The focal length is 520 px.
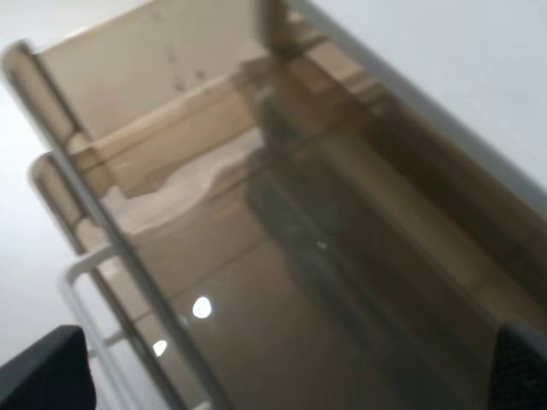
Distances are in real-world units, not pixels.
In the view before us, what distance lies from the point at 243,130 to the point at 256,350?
191 mm

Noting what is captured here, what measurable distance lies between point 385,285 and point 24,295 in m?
0.32

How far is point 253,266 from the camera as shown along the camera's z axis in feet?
1.36

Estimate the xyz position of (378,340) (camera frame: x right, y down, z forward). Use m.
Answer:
(0.077, 0.100, 0.390)

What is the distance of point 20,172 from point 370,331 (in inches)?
14.97

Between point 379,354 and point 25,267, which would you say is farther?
point 25,267

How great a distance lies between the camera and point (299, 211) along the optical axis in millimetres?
435

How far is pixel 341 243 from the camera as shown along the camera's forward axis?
0.42 metres

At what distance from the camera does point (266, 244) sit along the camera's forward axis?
424mm

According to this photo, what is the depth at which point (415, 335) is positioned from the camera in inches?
15.32

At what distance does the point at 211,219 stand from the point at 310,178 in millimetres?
91

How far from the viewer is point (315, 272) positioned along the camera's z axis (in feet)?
1.36

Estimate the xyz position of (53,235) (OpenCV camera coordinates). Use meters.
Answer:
(-0.211, 0.028, 0.500)

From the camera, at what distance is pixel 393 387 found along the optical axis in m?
0.38

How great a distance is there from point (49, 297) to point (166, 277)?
134mm

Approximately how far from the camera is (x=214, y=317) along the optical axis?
398 mm

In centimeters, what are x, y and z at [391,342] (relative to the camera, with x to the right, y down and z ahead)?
(8.6, 10.1, 38.9)

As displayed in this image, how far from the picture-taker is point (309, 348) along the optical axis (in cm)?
38.9
